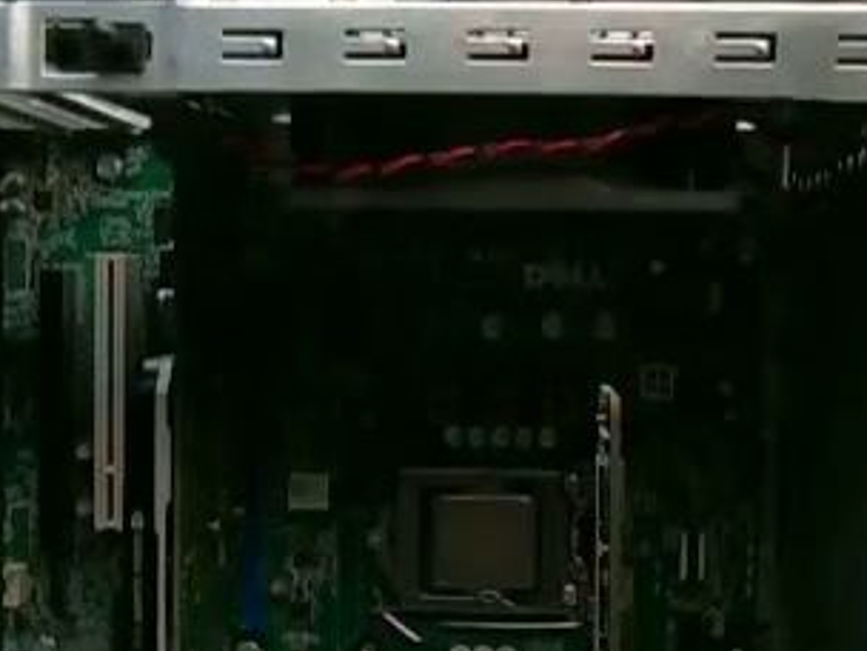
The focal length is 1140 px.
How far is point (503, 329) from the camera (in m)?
0.35
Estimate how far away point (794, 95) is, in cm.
20.4
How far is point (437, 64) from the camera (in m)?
0.20
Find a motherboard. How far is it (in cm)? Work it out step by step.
Position in the image: (309, 463)
Endpoints: (4, 511), (765, 530)
Size in the image = sqrt((765 - 4)^2 + (530 - 511)^2) = 761 px
Actual size: about 24.5 cm
Distance from the camera = focal length * actual size / size in the image = 1140 * 24.5 / 761 = 36.7 cm
